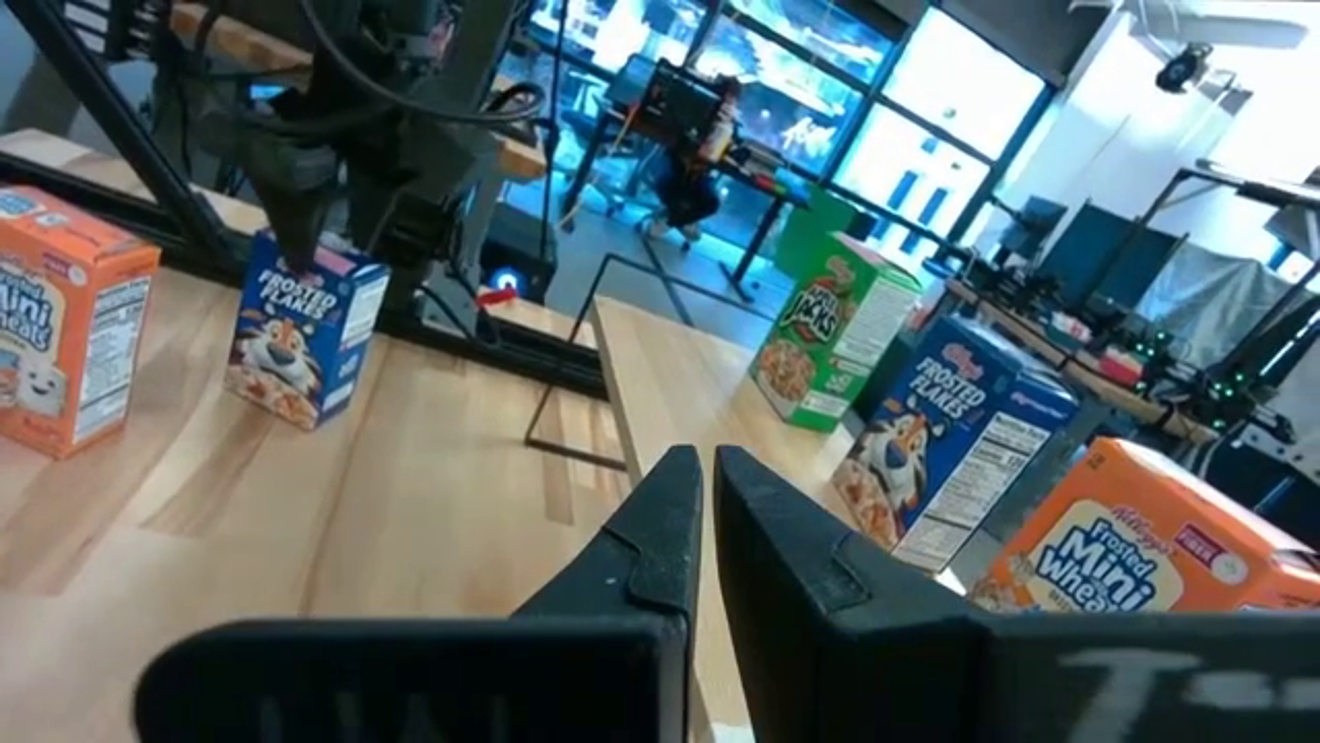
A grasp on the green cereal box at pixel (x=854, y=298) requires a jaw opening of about 0.079m.
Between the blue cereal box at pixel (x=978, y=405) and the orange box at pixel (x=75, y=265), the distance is 0.444m.
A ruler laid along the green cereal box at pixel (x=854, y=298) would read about 0.123m.
